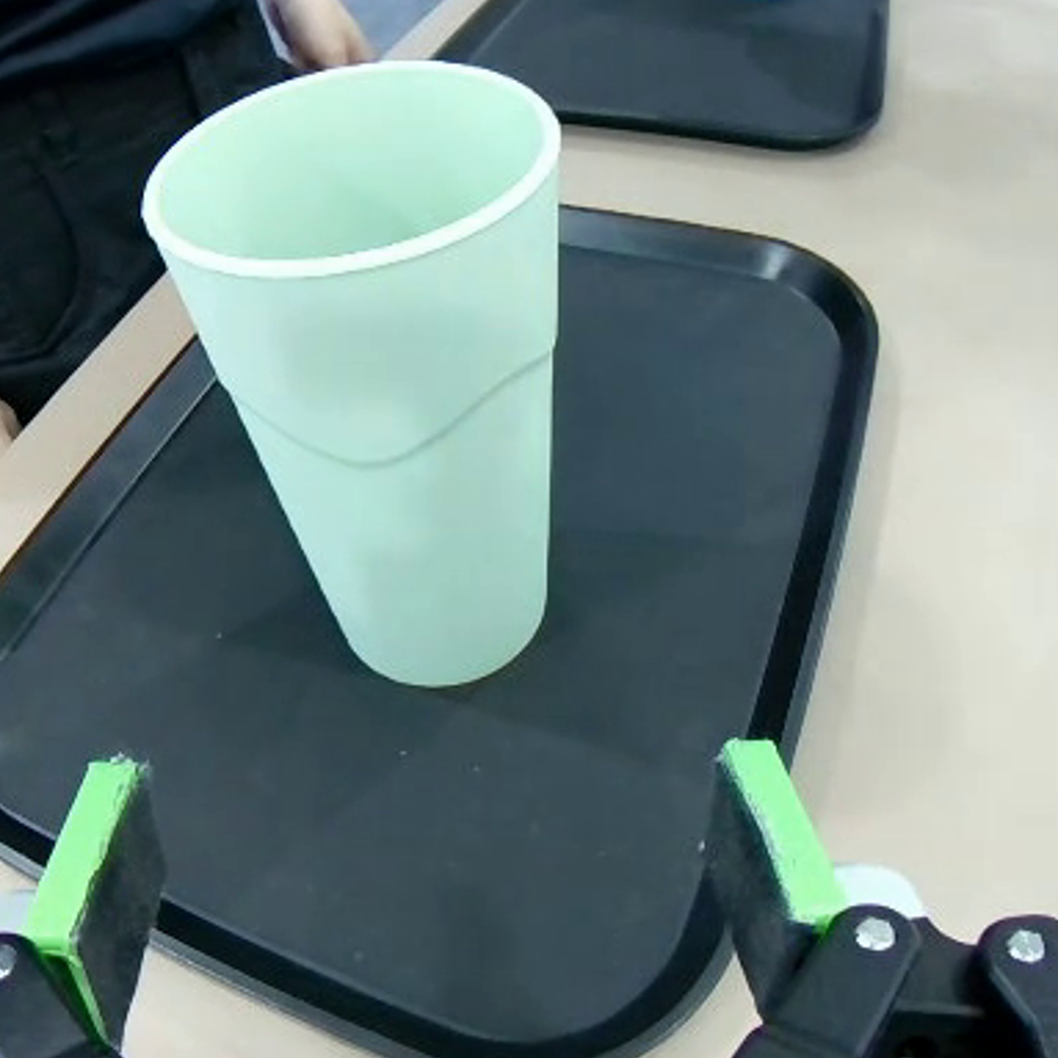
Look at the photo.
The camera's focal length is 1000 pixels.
Input: Is the tumbler's width bigger than 0.1 meters?
[A] No [B] Yes
Output: A
